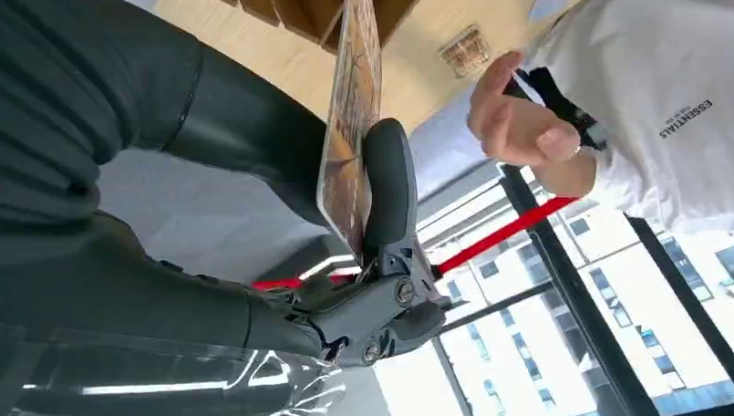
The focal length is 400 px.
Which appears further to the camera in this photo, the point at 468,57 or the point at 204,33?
the point at 468,57

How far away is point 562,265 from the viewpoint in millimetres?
2956

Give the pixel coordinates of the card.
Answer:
(352,126)

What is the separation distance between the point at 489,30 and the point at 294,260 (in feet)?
9.941

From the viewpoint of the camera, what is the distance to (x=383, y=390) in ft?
9.357

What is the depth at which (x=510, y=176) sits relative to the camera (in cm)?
334.6

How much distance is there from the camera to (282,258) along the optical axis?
3.358 meters

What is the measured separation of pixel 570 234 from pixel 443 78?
4.107m

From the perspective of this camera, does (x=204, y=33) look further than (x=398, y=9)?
Yes

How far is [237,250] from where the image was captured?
2.813m

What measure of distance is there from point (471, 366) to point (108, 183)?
3.252 metres

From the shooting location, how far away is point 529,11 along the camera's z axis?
1.689ft

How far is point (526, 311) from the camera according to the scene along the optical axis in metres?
3.465

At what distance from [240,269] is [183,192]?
142.9 centimetres

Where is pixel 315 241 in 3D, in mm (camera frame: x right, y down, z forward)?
(-416, 274, 3247)

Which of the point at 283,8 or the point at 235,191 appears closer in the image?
the point at 283,8

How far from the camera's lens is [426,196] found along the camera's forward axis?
3418mm

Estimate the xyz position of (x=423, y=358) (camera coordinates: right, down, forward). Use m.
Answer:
(0.495, 1.311, 3.419)
